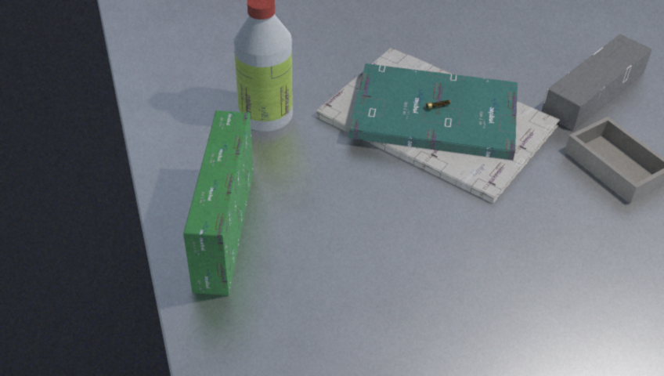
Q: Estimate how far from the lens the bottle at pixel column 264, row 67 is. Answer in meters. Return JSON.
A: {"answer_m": 0.930}
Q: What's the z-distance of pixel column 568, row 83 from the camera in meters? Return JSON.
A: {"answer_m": 1.011}
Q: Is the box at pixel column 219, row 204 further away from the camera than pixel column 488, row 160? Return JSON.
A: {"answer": false}
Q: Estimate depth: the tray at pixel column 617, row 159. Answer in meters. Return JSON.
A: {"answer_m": 0.970}
